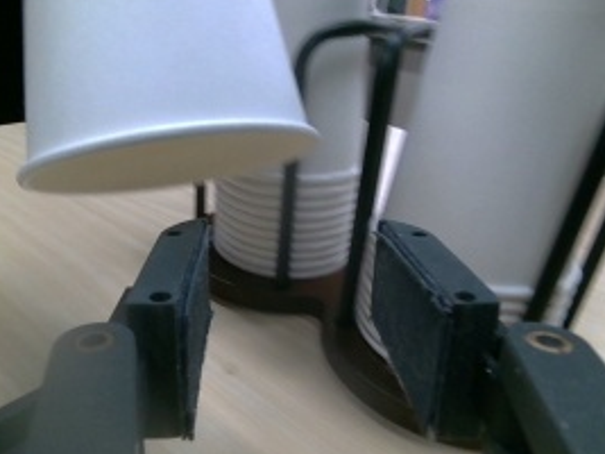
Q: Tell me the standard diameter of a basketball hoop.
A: A standard basketball hoop is 18 inches (about 46 cm) in diameter.
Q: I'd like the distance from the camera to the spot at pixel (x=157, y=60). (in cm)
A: Roughly 9.6cm.
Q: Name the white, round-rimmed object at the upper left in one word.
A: Cup
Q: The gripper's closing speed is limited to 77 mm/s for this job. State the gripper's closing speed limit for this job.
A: The gripper's closing speed limit is 77 mm/s.
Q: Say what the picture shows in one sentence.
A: Two dark gripper fingers are in front of stacks of white paper cups in a dark holder on a light wood-look surface, with another white cup at the upper left.
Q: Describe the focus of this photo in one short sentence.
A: The image is somewhat soft and blurry, especially in the background.
